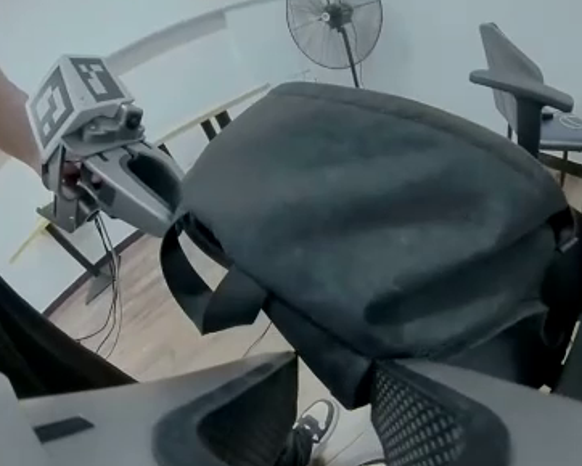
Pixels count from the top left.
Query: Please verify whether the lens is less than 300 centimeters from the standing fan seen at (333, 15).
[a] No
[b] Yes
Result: [b] Yes
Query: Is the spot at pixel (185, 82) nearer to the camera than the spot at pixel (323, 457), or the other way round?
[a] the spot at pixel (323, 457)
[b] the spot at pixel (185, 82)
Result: [a] the spot at pixel (323, 457)
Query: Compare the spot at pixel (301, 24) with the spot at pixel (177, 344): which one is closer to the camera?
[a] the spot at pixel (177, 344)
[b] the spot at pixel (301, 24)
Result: [a] the spot at pixel (177, 344)
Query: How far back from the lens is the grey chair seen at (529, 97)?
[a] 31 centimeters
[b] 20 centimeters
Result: [a] 31 centimeters
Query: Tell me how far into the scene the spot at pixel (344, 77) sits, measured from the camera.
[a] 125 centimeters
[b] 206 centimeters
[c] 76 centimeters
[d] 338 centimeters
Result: [b] 206 centimeters
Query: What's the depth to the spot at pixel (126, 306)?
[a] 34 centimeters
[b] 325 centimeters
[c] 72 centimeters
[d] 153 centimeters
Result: [d] 153 centimeters
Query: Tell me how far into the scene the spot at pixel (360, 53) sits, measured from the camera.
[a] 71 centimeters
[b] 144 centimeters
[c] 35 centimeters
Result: [b] 144 centimeters
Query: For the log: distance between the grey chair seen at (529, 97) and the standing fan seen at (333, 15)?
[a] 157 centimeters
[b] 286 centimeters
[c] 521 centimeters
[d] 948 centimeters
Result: [a] 157 centimeters
